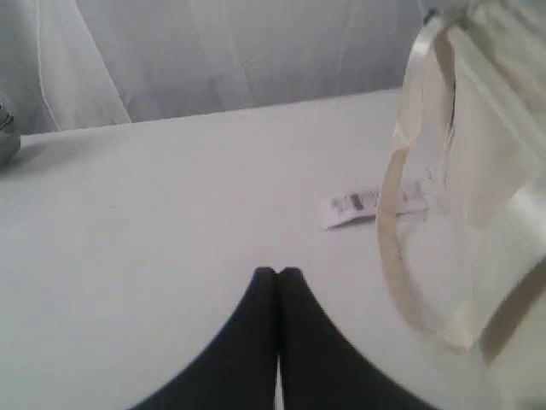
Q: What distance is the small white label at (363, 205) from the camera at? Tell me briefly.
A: The depth is 424 mm.
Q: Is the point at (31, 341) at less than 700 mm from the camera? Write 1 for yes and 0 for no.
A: 1
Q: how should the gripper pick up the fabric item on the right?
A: Pinch the hanging strap or a fold of the fabric and lift slowly, since it's soft and will shift as it's raised.
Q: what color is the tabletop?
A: The tabletop is white.
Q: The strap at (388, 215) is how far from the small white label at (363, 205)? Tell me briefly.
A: Just about 27 mm.
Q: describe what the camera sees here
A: A black gripper points over a mostly bare table, with a pale fabric item with a looped strap on the right, a small printed packet or label lying near it, and a sheet-like backdrop behind.
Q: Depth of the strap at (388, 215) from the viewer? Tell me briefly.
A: 408 mm from the camera.
